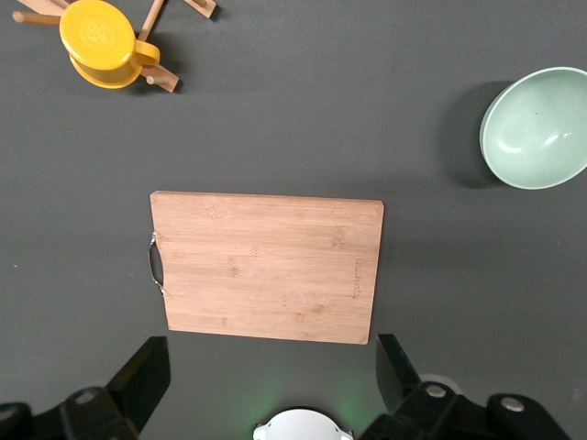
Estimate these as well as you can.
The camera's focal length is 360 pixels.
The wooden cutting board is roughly thirteen inches across.
